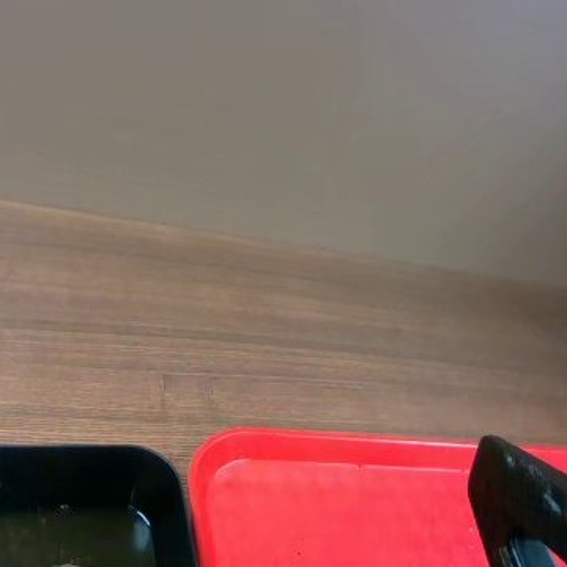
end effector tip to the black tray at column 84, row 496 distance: 0.20 m
